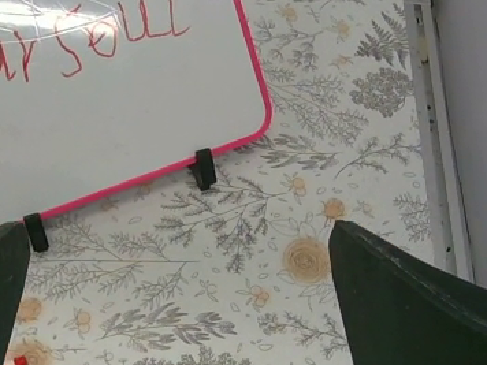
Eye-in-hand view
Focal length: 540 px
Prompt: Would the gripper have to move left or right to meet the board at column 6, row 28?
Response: left

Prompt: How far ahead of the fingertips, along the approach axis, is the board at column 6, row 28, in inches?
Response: 10.5 in

